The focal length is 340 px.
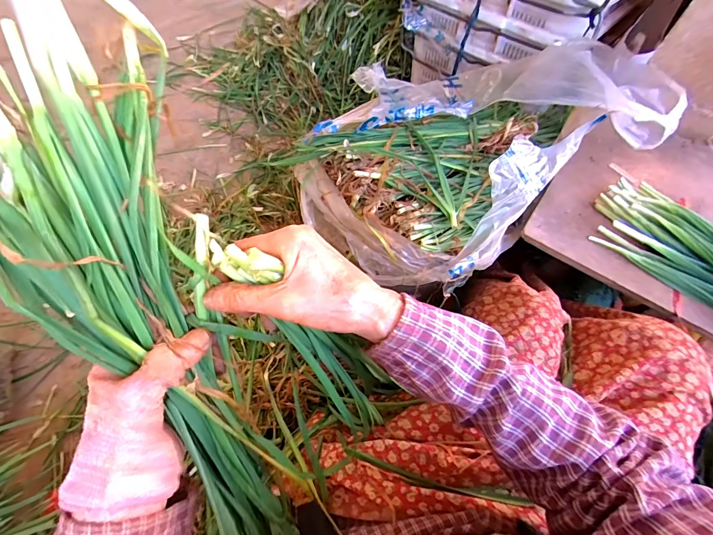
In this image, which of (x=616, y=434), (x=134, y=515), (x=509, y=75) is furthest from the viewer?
(x=509, y=75)

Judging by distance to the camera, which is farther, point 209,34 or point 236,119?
point 209,34

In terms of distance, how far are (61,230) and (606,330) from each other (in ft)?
1.897

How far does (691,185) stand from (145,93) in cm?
93.5

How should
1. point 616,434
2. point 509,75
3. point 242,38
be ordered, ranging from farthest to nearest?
point 242,38
point 509,75
point 616,434

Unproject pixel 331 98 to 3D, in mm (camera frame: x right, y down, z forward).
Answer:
(-97, -655, 1323)

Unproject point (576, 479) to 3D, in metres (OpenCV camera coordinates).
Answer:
(0.156, 0.150, 0.241)

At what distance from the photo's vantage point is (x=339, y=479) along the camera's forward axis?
39.6 centimetres

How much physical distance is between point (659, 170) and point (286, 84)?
3.881ft

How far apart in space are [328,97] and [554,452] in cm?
134.4

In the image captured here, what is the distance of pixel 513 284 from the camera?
1.631 ft

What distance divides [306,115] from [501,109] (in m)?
0.685

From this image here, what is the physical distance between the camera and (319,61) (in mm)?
1338

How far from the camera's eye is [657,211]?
549 millimetres

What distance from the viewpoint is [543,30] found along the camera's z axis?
809 mm

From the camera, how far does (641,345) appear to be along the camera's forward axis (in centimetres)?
42.0

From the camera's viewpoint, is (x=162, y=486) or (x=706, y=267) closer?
(x=162, y=486)

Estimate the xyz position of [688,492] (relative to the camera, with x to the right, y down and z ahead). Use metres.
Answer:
(0.215, 0.146, 0.221)

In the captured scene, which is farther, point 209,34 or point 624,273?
point 209,34

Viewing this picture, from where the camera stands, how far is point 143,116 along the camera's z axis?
0.708ft

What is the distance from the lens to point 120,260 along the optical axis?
22.4 centimetres

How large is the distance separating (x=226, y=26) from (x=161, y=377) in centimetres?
210.2

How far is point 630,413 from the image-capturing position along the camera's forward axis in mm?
381
